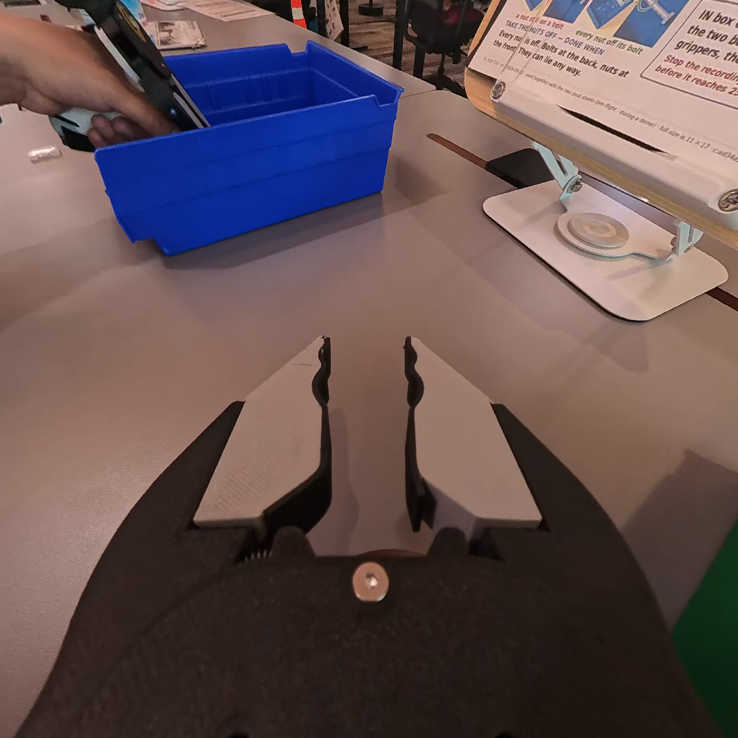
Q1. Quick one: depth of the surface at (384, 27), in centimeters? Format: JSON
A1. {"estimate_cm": 399.7}

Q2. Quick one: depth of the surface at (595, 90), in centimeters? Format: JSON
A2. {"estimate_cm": 22.4}

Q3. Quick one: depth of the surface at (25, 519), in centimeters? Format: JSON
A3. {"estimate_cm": 18.3}

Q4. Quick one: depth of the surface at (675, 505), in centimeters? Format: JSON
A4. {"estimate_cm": 19.7}

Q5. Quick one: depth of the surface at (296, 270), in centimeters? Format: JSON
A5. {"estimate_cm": 31.3}

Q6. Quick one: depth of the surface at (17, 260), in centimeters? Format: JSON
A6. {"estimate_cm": 30.9}

